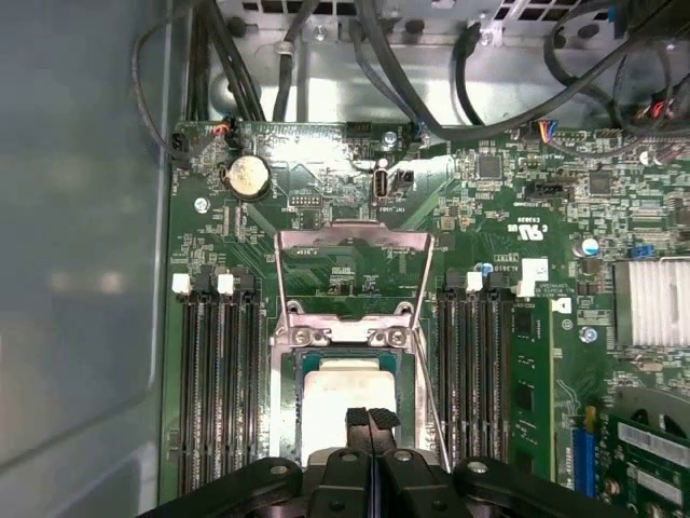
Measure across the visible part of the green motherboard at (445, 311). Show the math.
True span ≈ 22.5 cm
Opposite edges: (166, 311), (615, 311)
Span in pixels = 615 - 166 = 449 px
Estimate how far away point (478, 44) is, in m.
0.239
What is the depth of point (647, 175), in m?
0.222
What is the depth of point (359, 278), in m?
0.214
